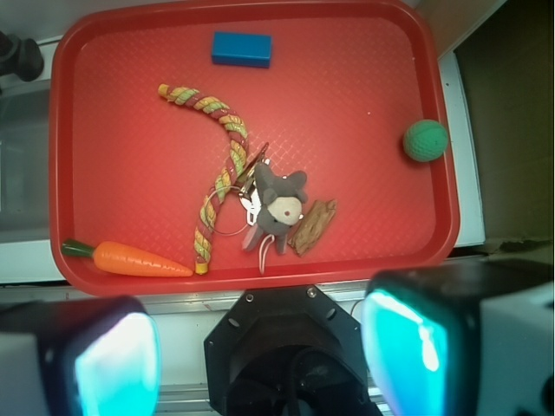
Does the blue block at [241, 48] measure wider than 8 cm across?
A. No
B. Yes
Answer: A. No
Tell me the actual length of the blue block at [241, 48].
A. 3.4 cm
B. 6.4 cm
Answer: B. 6.4 cm
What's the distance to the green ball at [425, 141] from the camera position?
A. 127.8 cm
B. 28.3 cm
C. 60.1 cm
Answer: B. 28.3 cm
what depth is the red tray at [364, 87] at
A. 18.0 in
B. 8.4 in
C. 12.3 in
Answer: C. 12.3 in
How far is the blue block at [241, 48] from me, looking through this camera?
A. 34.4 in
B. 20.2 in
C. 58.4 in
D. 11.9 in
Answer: D. 11.9 in
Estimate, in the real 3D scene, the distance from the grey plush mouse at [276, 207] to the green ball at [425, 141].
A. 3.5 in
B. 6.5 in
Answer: B. 6.5 in
